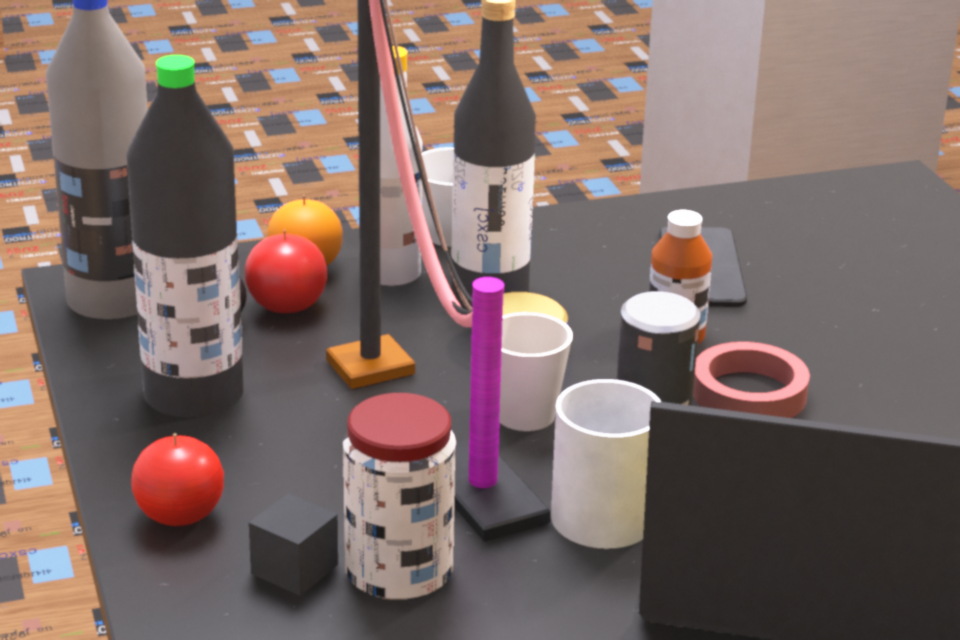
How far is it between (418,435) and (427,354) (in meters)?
0.381

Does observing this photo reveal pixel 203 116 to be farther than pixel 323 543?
Yes

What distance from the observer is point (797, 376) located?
1746 millimetres

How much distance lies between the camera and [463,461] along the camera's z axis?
5.354ft

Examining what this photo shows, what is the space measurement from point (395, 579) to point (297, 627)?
0.265ft

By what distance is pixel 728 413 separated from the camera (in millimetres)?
1332

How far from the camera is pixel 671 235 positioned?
5.900ft

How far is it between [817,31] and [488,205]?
1.405 meters

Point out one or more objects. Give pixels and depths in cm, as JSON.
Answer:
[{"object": "laptop", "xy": [799, 528], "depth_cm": 138.1}]

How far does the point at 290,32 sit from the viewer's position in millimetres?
4611

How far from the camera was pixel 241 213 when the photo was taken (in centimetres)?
378.2

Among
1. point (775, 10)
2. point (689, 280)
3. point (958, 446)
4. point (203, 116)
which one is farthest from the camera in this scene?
point (775, 10)

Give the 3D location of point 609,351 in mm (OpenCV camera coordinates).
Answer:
(120, 29, 1824)

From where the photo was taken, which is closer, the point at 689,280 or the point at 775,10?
the point at 689,280

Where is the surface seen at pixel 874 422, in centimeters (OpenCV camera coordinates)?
(34.5, 9.0, 172.7)

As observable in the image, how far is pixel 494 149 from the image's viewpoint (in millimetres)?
1805

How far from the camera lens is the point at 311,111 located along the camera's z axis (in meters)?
4.213

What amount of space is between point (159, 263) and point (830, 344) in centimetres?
63.2
